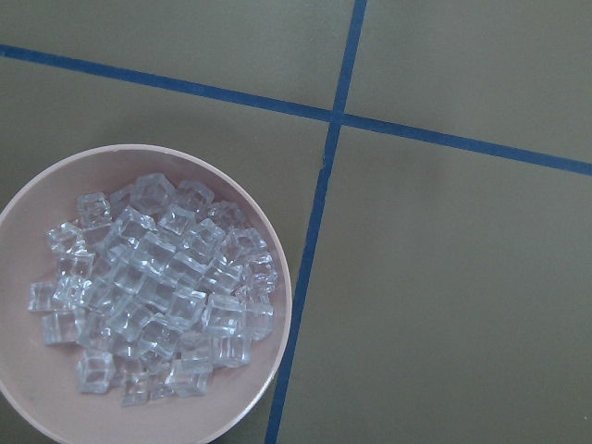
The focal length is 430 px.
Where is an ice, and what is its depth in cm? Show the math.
Position in the image: (95, 369)
Endpoints: (94, 392), (96, 350)
Apparent size = sqrt((96 - 94)^2 + (392 - 350)^2) = 42 px
Physical size ≈ 3.0 cm
Distance = focal length * physical size / apparent size = 430 * 3.0 / 42 = 30.7 cm
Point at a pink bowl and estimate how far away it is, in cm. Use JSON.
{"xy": [38, 372], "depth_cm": 29.9}
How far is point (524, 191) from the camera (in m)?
0.37
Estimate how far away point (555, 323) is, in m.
0.37
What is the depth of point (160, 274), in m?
0.31
